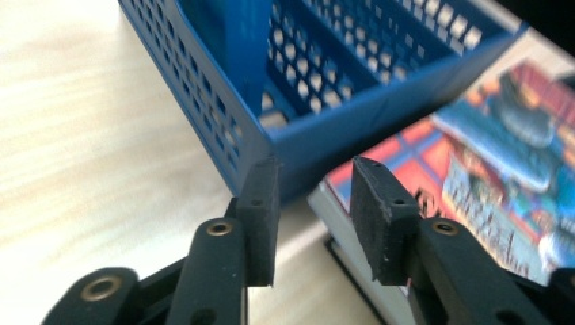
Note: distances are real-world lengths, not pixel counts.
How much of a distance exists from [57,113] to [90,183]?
0.214 ft

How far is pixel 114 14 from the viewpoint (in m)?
0.28

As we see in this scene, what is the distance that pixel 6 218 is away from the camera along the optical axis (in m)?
0.17

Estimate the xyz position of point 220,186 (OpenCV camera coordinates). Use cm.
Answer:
(-4.8, 1.7, 21.1)

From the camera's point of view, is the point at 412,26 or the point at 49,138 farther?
the point at 412,26

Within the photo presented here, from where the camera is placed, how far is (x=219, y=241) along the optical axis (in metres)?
0.06

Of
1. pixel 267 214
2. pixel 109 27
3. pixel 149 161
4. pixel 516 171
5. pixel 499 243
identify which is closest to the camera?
pixel 267 214

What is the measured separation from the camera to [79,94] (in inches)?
8.82

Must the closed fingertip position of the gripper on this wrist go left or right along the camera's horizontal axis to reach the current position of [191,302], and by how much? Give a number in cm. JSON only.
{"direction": "left", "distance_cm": 2.5}

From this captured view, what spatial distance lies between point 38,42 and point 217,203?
0.20 metres

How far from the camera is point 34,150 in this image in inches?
7.65

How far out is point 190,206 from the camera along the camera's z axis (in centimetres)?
19.9

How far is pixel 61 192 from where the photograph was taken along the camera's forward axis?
18.5cm

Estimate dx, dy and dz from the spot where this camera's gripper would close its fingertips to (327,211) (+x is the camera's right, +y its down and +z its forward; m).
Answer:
(0.010, 0.016, 0.029)

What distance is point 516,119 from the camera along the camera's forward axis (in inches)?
8.13

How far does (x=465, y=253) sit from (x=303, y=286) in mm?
144

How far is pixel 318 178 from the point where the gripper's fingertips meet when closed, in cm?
10.0

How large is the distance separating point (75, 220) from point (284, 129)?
147 millimetres

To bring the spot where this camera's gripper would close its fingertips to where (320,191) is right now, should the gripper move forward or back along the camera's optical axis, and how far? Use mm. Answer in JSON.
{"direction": "forward", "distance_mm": 25}

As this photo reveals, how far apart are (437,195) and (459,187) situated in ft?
0.06

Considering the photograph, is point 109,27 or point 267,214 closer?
point 267,214

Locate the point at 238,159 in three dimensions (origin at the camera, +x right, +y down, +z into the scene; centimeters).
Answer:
(-2.9, -0.2, 17.1)

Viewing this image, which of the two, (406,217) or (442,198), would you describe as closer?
(406,217)

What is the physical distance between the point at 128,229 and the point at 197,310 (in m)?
0.16

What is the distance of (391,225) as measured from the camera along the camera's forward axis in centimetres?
7.3

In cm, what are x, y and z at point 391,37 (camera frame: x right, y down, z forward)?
(8.9, -10.8, 25.1)

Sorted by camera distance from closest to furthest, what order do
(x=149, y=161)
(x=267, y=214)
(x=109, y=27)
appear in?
(x=267, y=214) < (x=149, y=161) < (x=109, y=27)
